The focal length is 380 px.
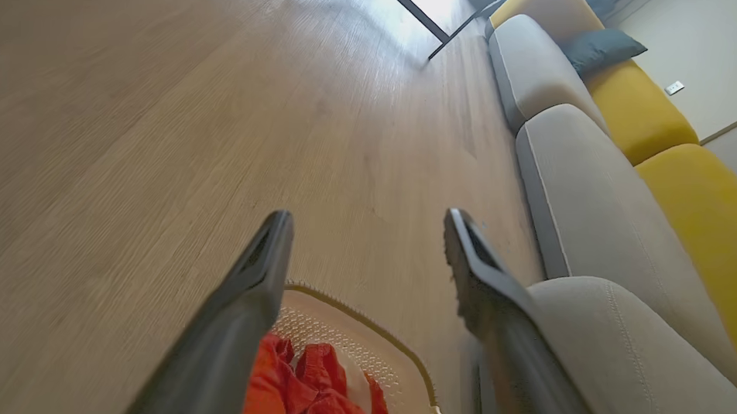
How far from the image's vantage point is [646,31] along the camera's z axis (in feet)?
8.517

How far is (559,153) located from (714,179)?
689mm

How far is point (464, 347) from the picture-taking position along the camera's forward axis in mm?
860

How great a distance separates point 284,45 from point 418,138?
498mm

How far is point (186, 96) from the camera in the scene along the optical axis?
705 mm

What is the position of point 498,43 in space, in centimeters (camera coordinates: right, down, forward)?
(85.1, -107.2, 237.2)

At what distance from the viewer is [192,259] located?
569 millimetres

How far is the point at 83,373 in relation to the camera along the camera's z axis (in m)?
0.432

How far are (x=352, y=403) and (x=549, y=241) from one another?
1048mm

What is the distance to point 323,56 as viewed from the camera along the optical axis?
1.091 meters

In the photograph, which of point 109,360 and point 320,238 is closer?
point 109,360

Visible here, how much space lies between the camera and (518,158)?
1.710 metres

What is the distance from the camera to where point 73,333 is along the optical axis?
0.442 metres

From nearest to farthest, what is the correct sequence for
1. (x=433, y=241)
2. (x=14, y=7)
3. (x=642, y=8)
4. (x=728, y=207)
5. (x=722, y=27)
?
(x=14, y=7) < (x=433, y=241) < (x=728, y=207) < (x=722, y=27) < (x=642, y=8)

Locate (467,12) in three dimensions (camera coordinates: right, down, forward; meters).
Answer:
(0.739, -1.466, 2.711)

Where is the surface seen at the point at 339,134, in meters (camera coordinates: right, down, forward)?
(-0.076, -0.186, 0.956)

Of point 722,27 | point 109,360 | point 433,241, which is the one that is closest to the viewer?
point 109,360

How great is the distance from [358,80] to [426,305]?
2.303ft

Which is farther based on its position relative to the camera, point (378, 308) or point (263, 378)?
point (378, 308)

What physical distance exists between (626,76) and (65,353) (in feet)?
8.818

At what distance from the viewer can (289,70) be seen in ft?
3.130

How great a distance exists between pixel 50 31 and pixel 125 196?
1.057ft

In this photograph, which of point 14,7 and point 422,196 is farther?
point 422,196
